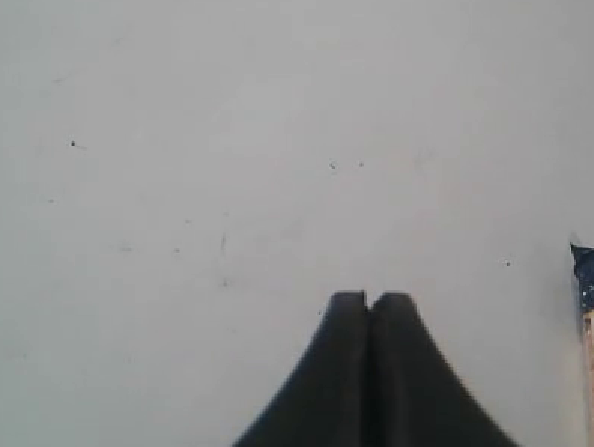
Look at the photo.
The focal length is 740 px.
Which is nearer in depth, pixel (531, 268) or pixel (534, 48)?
Pixel (531, 268)
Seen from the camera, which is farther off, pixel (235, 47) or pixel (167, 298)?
Pixel (235, 47)
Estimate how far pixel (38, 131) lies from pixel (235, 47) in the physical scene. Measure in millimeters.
105mm
